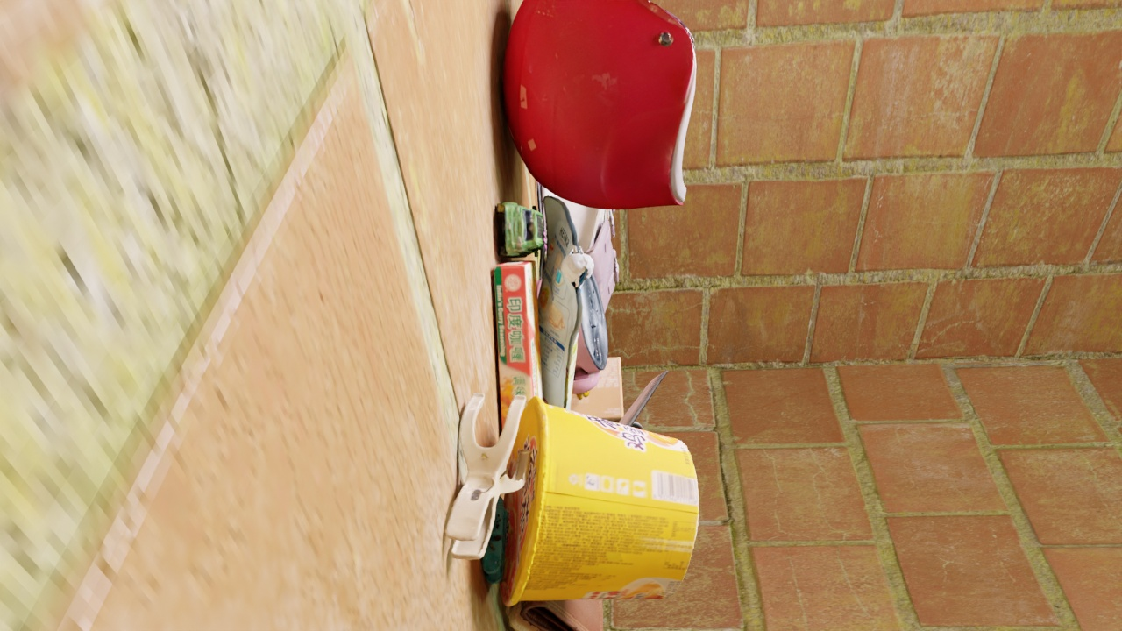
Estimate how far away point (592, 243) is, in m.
1.021
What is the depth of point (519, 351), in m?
0.624
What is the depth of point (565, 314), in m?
0.667
